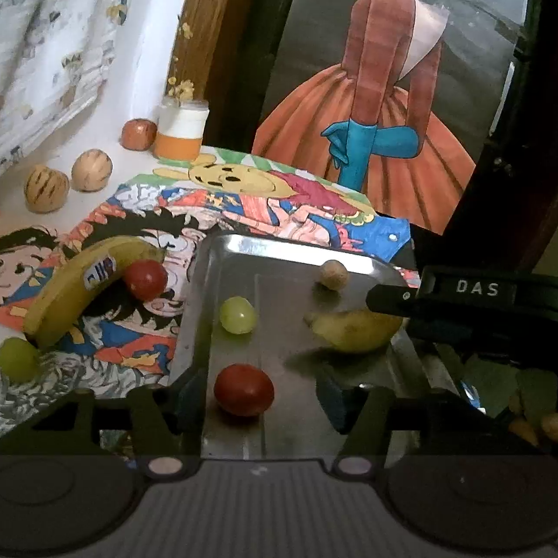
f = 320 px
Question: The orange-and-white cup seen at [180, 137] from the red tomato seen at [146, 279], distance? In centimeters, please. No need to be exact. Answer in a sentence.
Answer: The red tomato lies at a distance from the orange-and-white cup of about 35 cm.

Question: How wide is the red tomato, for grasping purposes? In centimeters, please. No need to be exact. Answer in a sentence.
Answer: To fit around the red tomato, the fingers should spread 3 cm.

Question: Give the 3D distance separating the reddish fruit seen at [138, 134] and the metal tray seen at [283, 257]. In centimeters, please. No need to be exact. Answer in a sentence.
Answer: Taking depth into account, the reddish fruit and the metal tray are 37 cm apart.

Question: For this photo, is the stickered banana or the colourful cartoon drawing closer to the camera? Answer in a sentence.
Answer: Of the colourful cartoon drawing and the stickered banana, the one nearer the lens is the stickered banana.

